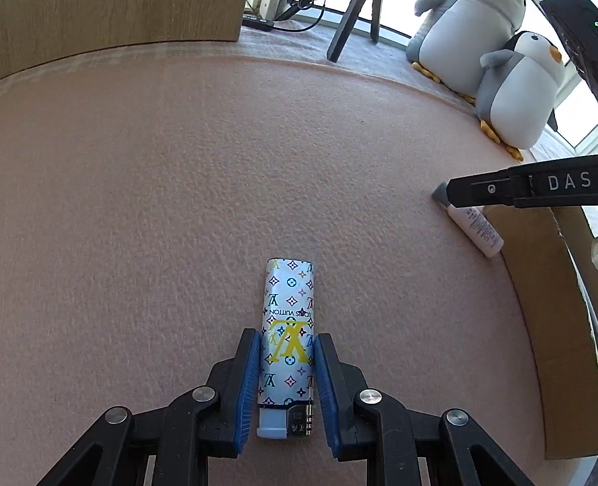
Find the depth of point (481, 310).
0.176 m
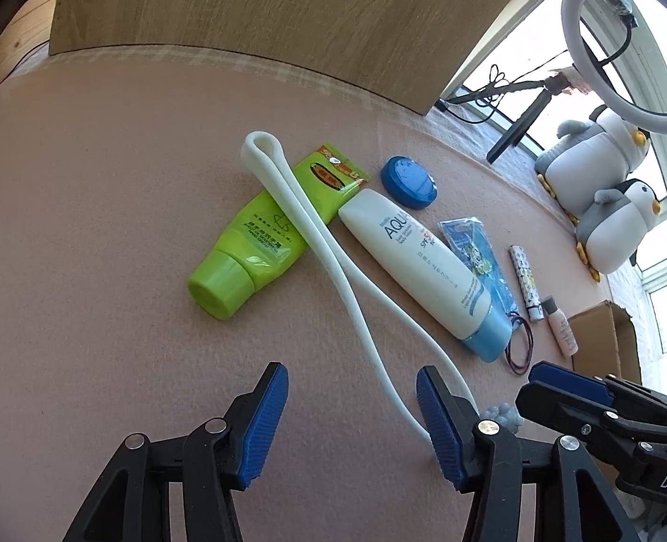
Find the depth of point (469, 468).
0.057 m
